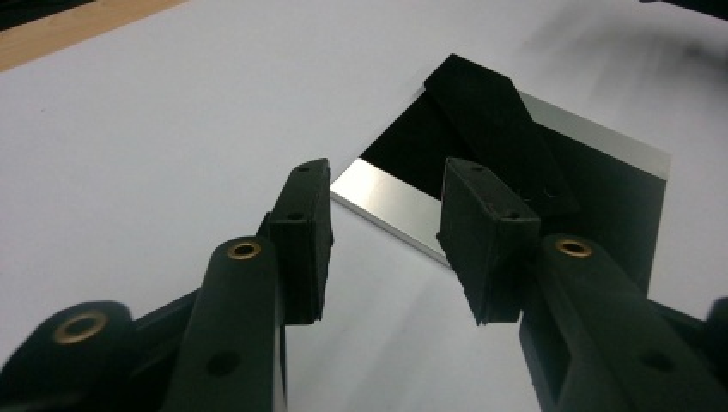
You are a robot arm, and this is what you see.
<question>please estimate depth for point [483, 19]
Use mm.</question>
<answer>approx. 345 mm</answer>
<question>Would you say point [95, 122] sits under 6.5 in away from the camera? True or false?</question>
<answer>false</answer>
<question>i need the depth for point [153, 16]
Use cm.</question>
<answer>approx. 30.0 cm</answer>
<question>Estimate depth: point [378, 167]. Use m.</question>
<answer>approx. 0.214 m</answer>
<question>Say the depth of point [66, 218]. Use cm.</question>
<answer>approx. 17.9 cm</answer>
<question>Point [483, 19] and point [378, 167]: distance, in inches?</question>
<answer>approx. 8.9 in</answer>
